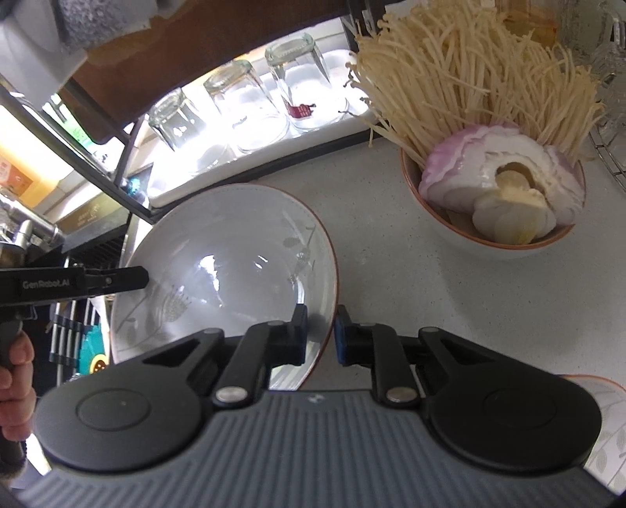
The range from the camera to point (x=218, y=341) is 8.1 cm.
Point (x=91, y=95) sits 20.5 cm from the camera.
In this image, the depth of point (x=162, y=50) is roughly 20.1 cm.
